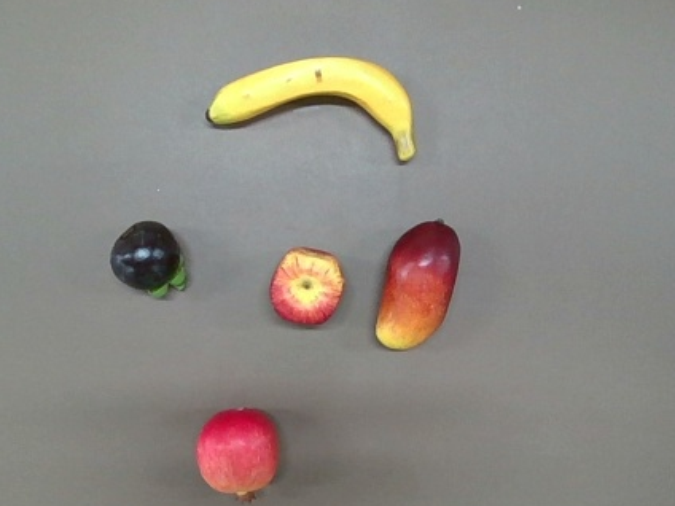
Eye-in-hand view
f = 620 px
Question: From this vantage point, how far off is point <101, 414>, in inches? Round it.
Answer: 23 inches

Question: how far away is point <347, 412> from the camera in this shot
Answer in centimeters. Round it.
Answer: 60 centimeters

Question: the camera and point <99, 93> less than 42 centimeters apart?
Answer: No

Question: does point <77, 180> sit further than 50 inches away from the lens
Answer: No

